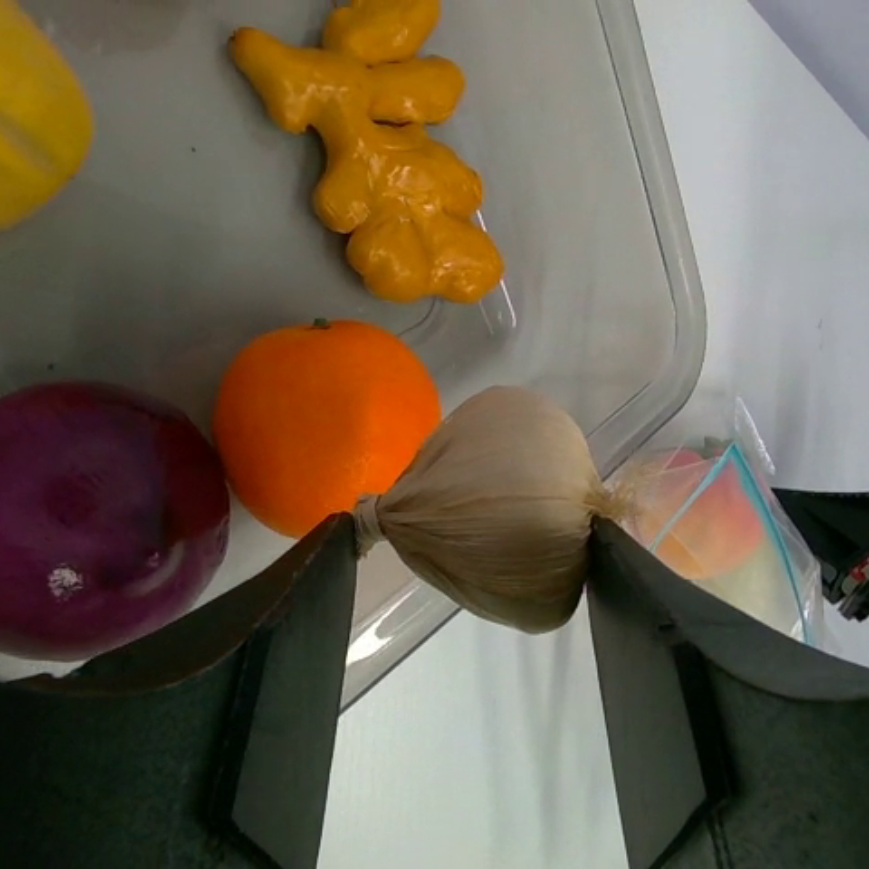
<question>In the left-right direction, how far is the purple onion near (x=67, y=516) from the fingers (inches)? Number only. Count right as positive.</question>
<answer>-3.9</answer>
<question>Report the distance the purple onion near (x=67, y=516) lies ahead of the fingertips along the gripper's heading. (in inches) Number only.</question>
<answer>0.5</answer>
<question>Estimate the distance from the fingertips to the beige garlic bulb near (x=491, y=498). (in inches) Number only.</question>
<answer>0.8</answer>
